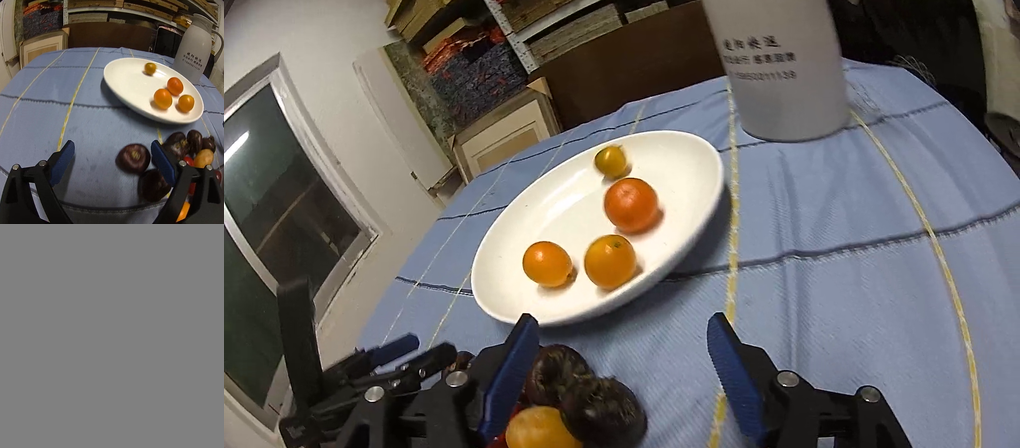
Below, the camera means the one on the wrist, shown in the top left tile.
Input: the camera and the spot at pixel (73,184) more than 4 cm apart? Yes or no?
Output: Yes.
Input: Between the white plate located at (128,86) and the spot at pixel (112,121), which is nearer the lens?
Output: It's the spot at pixel (112,121).
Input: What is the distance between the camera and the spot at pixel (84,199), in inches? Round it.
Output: Looks like 4 in.
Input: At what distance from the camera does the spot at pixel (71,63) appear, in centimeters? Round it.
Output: 31 cm, roughly.
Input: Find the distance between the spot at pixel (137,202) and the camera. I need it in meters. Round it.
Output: About 0.09 m from the camera.
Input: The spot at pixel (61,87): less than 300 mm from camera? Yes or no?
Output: Yes.
